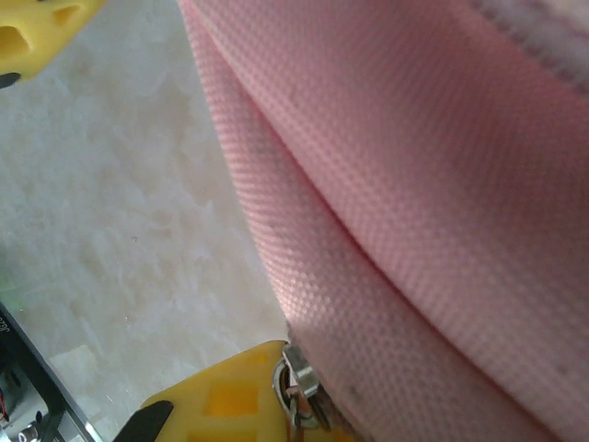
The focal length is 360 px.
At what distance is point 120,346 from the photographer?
21.3 centimetres

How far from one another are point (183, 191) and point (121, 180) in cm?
4.6

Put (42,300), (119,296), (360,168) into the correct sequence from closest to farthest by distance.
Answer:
(360,168) < (119,296) < (42,300)

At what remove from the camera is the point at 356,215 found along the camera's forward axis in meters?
0.064

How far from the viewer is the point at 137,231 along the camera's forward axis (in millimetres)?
195

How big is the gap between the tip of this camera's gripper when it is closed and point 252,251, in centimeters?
7.4

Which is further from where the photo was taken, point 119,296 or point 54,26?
point 119,296

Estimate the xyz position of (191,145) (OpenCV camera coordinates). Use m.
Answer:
(-0.049, -0.037, 0.171)

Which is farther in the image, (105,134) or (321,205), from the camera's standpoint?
(105,134)

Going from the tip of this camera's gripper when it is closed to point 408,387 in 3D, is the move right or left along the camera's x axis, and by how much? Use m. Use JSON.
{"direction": "right", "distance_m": 0.017}

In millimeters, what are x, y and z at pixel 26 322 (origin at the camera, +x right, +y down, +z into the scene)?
(-198, 72, 263)

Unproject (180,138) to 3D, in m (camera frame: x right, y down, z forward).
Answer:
(-0.055, -0.041, 0.174)

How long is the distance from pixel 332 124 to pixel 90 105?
0.628 feet

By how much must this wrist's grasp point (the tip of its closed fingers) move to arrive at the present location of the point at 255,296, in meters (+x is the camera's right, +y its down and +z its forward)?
(-0.018, -0.003, 0.069)

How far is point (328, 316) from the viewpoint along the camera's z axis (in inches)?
2.45

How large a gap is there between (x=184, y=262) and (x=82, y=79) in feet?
0.405

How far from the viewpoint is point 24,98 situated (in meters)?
0.235

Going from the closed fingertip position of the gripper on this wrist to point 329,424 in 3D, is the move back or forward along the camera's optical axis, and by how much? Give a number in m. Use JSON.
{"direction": "back", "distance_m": 0.036}

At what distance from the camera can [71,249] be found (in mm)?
227

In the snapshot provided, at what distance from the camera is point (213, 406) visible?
0.063m

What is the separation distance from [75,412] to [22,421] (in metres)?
0.055

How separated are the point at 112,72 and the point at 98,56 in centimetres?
1.5

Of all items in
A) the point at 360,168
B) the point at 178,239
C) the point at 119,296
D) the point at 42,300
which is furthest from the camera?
the point at 42,300

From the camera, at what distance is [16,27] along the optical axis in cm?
7.2

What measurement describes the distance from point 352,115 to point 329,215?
0.018 metres

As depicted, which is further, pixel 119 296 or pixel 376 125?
pixel 119 296

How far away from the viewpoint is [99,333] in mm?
221
